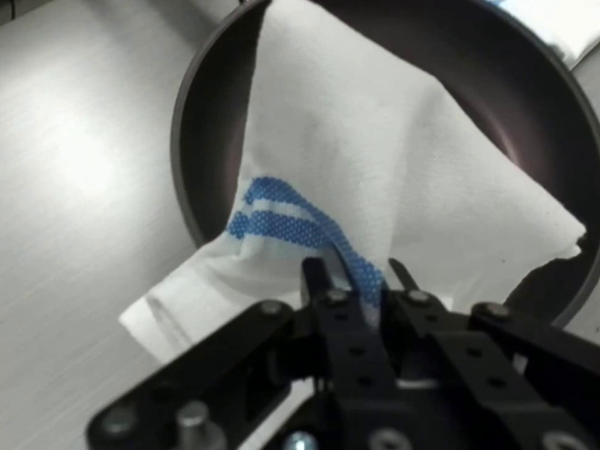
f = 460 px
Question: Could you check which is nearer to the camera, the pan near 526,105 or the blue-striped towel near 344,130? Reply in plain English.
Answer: When the pan near 526,105 and the blue-striped towel near 344,130 are compared by distance to the camera, the closer is the blue-striped towel.

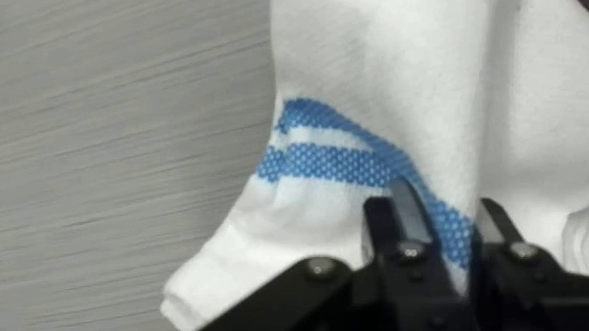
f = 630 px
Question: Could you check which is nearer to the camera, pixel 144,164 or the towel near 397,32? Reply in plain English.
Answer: When pixel 144,164 and the towel near 397,32 are compared by distance to the camera, the closer is the towel near 397,32.

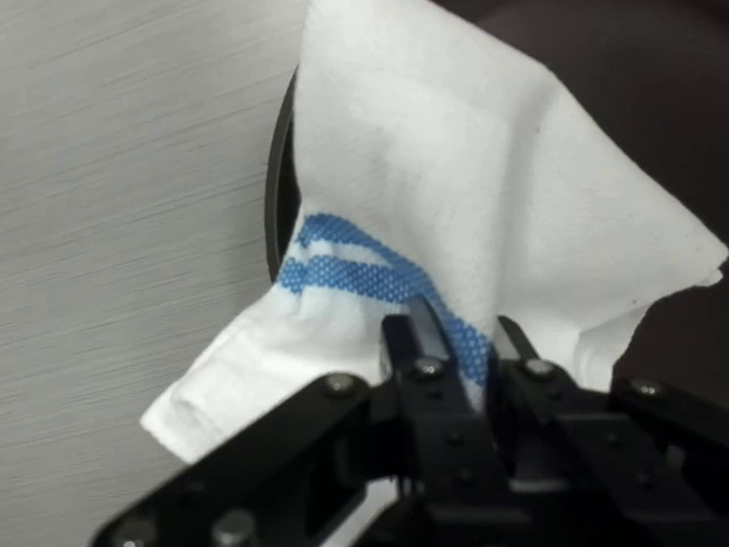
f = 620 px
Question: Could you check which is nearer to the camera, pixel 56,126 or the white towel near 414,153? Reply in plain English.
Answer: When pixel 56,126 and the white towel near 414,153 are compared by distance to the camera, the closer is the white towel near 414,153.

